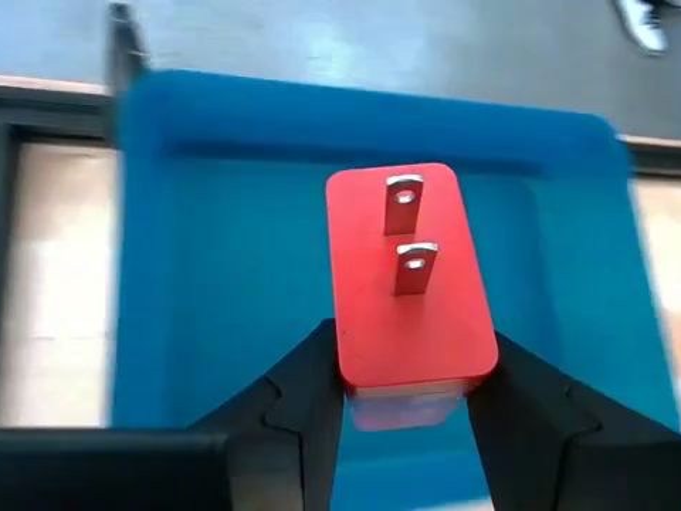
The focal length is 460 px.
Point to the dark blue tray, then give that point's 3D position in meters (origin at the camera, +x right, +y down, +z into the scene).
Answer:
[214,286], at (-0.066, 0.016, 0.246)

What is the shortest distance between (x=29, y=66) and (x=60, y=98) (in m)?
1.061

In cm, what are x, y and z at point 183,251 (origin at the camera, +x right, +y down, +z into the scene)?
(-8.3, -0.2, 24.7)

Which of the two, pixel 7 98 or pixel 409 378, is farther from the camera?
pixel 7 98

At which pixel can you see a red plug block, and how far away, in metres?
[410, 277], 0.080 metres

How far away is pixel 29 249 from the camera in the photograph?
0.228 metres

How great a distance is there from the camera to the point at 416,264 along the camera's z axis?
0.076 meters

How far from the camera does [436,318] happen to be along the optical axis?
0.084m

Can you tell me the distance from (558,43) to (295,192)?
167.8 cm

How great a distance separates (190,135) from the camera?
24.5cm

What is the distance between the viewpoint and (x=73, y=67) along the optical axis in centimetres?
109.6

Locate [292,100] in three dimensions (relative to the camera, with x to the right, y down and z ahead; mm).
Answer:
(-22, -74, 220)

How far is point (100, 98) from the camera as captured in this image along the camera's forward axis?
0.250m

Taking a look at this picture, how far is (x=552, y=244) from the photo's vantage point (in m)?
0.295

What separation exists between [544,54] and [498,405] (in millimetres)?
1756

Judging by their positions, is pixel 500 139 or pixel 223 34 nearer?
pixel 500 139

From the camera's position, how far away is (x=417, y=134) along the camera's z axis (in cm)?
25.7

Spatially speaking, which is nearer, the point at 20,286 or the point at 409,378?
the point at 409,378

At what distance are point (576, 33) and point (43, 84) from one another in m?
1.837
